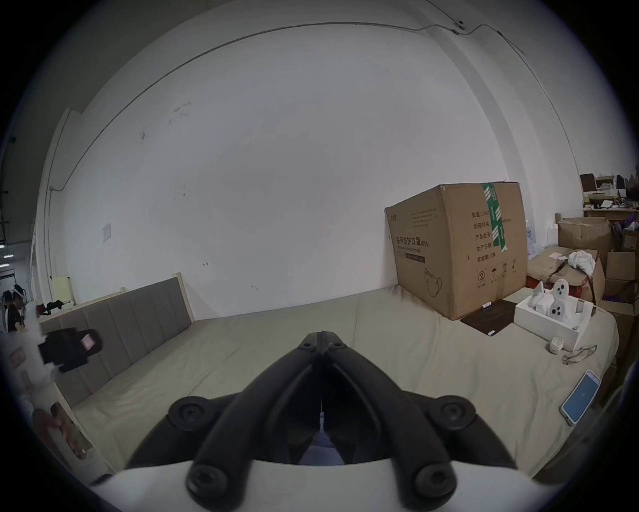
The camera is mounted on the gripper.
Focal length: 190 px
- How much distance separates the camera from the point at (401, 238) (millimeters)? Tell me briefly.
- The range from the camera to the point at (401, 238) is 987 millimeters.
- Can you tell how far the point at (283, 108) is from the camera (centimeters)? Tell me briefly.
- The distance between the lens and the point at (283, 108) is 107.3 centimeters.
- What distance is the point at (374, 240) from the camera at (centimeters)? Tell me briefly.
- In camera coordinates, the point at (374, 240) has a depth of 115.4 centimeters.
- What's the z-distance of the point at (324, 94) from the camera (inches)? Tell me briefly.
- From the lens, the point at (324, 94) is about 41.5 inches away.
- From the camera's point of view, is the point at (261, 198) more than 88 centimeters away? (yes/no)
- Yes
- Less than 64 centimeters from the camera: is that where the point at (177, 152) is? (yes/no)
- No
